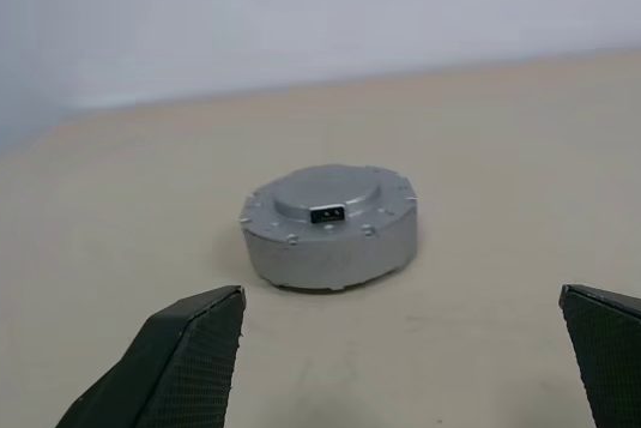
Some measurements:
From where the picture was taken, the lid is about 211 millimeters away.
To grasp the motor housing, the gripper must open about 81 millimeters.
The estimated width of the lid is 81 millimeters.
